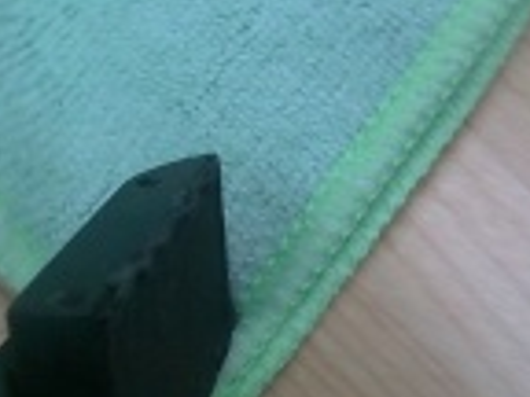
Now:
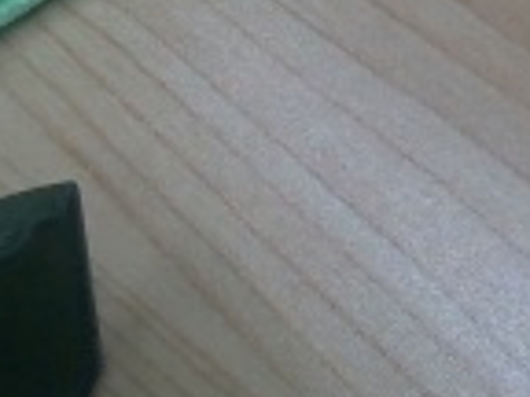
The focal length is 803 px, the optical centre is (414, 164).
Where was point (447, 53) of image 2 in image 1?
out of view
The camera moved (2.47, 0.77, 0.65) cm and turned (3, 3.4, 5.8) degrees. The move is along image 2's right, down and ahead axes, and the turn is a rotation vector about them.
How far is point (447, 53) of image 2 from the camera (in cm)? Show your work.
Same point in image 1: out of view, so can't triangulate
Depth: about 11.5 cm
